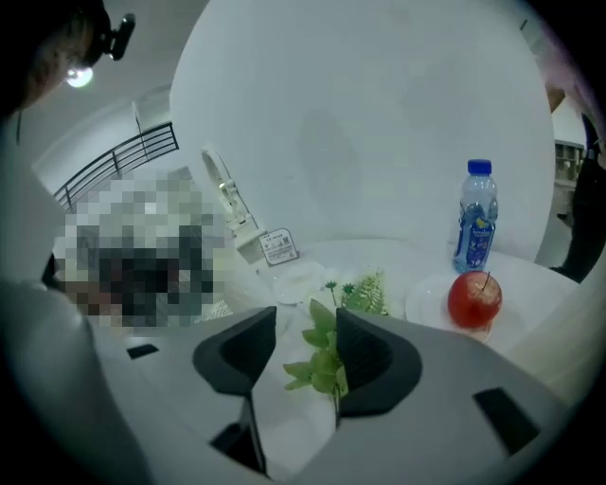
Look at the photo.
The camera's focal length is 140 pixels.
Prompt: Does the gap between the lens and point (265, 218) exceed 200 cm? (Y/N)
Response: N

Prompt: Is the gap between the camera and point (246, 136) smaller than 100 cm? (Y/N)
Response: Y

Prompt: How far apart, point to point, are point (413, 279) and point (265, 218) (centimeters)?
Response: 85.2

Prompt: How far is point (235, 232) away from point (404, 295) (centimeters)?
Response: 116.7

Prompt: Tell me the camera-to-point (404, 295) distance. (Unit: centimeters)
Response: 22.5

